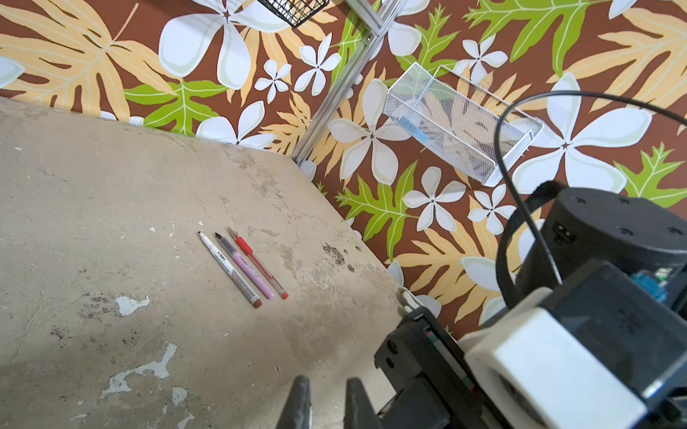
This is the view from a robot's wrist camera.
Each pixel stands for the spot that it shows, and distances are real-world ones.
How far would I have to move to get from pixel (265, 321) to pixel (109, 390) in a straight line?
17.5 centimetres

Are the camera and pixel (452, 380) separated by more than 10 centimetres? True or false?
True

is pixel (165, 349) further away than 50 centimetres from cam
True or false?
False

With pixel (265, 321) as zero, what's the depth of pixel (379, 232)?
44.4 centimetres

Work out how far pixel (562, 201) is from the camera's viewpoint.
17.0 centimetres

Can you tell how far pixel (402, 193) is from the camera?
78.7 centimetres

Can you tell how far pixel (109, 390) is from the camera?
22.8 centimetres

